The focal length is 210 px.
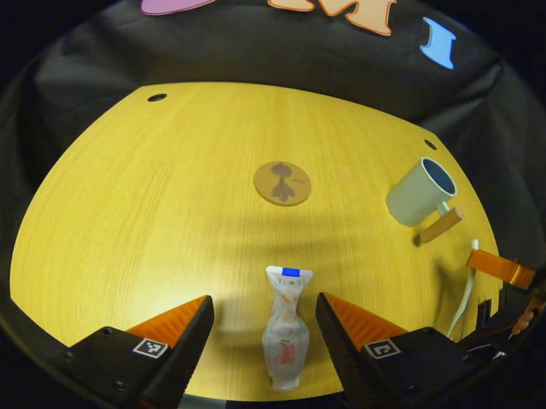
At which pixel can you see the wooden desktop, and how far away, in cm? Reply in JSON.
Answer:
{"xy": [165, 192], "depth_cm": 24.9}

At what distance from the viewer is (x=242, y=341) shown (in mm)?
162

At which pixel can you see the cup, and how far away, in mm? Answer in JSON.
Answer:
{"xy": [421, 192], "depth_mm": 233}

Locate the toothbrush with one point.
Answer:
[468,290]

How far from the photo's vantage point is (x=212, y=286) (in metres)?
0.192

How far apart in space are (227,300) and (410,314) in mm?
253

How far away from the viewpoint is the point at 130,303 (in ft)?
0.516

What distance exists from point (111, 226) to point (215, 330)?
0.195m

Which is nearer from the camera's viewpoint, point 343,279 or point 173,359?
point 173,359

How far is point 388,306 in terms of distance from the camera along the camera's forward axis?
0.206 metres

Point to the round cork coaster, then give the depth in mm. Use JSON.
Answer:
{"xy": [282, 183], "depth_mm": 291}

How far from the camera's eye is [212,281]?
196 mm

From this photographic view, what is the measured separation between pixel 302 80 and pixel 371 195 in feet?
1.433

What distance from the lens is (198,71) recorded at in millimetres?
440

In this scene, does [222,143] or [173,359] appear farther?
[222,143]

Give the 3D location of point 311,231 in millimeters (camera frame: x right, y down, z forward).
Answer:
(49, 39, 255)

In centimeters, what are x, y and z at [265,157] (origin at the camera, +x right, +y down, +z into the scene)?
(-1.2, -8.5, 32.1)

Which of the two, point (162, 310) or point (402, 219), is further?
point (402, 219)

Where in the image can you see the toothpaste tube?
(285, 329)

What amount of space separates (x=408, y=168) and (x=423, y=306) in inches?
13.47

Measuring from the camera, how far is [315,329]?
17.7cm

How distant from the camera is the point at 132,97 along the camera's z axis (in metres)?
0.397
